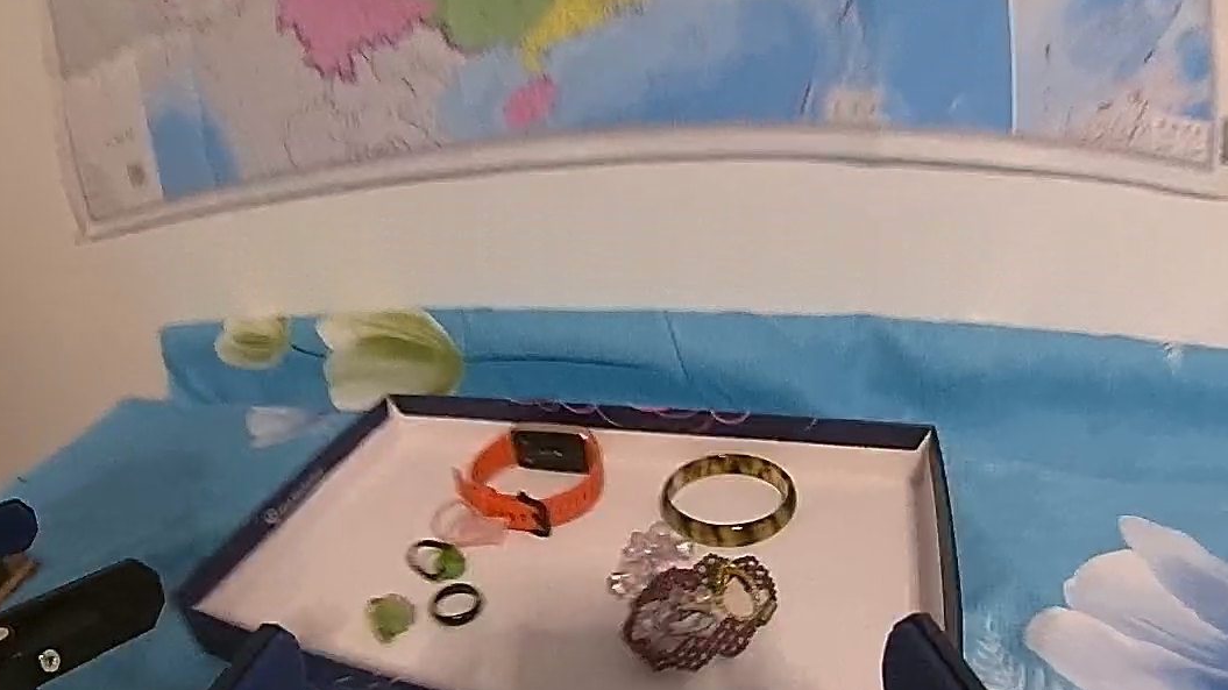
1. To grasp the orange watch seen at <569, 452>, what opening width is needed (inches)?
Probably around 3 in.
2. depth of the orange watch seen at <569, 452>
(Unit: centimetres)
I'd say 35 cm.
